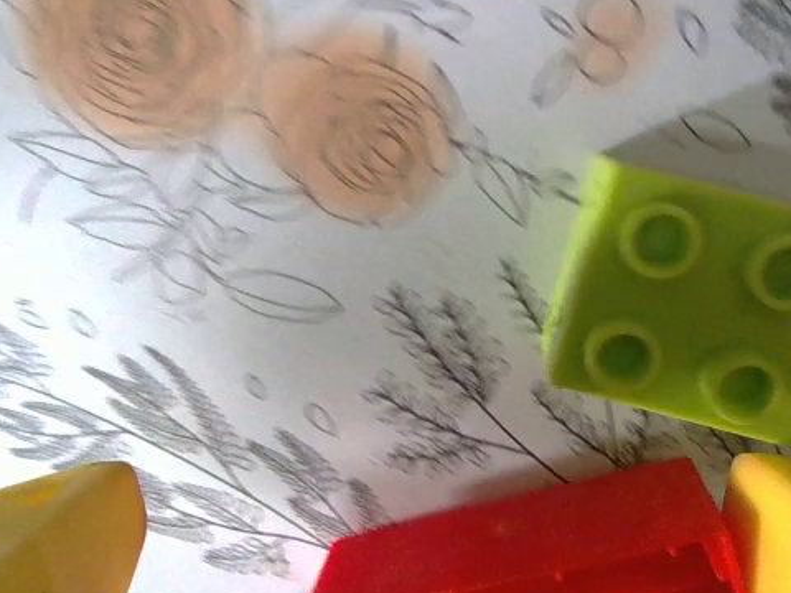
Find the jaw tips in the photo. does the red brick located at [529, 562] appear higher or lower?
lower

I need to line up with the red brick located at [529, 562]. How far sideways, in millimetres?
14 millimetres right

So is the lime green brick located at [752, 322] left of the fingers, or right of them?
right

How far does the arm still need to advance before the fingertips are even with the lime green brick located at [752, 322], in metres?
0.006 metres

